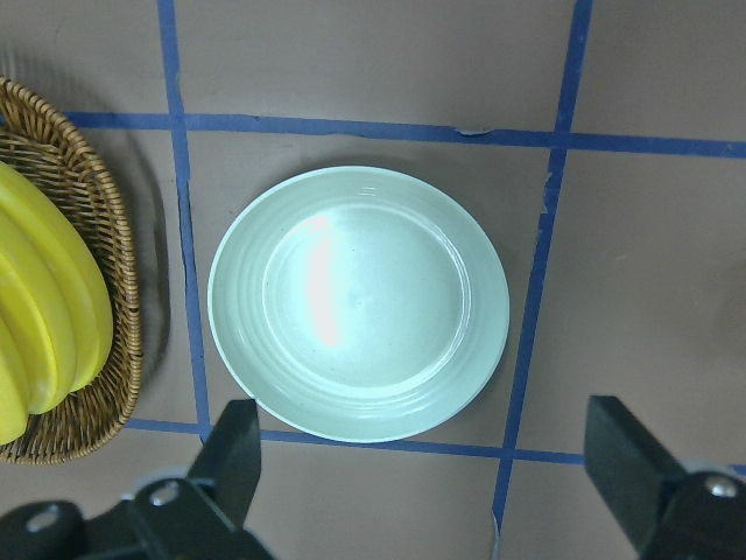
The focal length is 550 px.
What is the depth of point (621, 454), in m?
0.122
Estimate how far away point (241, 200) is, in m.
0.357
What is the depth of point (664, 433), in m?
0.403
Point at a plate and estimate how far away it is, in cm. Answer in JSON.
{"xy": [358, 286], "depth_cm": 36.7}
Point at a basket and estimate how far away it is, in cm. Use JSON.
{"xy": [42, 145], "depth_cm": 34.2}
